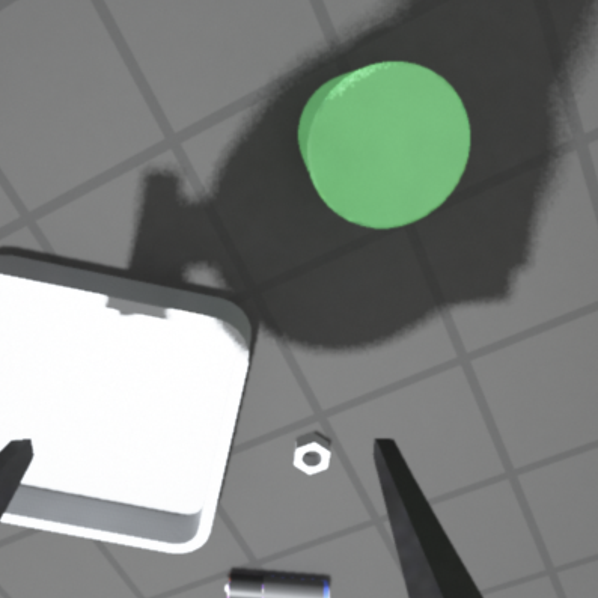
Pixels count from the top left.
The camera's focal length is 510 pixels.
Measure how far the battery at (277, 591) and the nut at (315, 460) are from each other. I get 6.7cm.
the depth at point (158, 5)? Roughly 14.8cm.
camera to the nut at (315, 460) distance pls Looks like 20.7cm.
